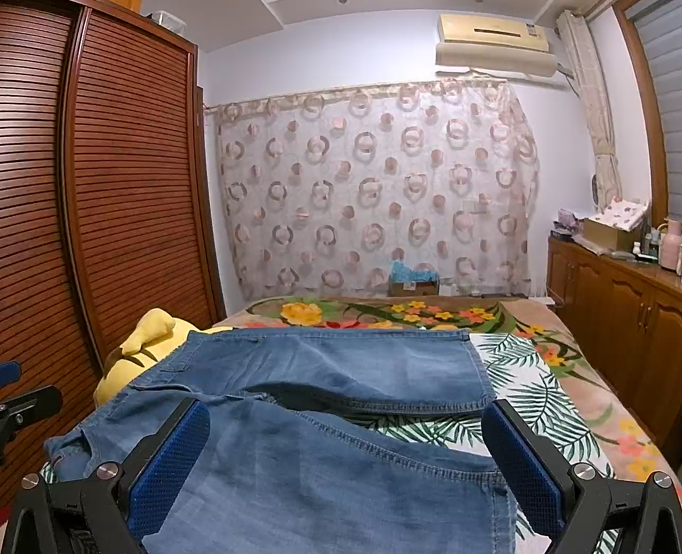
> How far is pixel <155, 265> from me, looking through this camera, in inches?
I'd say 43.9 inches.
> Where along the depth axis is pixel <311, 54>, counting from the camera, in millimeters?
That's 1997 millimeters.
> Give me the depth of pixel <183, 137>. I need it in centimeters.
126.0 centimeters or so.
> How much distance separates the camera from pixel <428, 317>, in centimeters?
I'd say 125.7 centimeters.
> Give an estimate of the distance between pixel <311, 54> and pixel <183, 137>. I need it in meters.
Around 1.333 meters.
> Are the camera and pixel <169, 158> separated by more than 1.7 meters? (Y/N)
N.
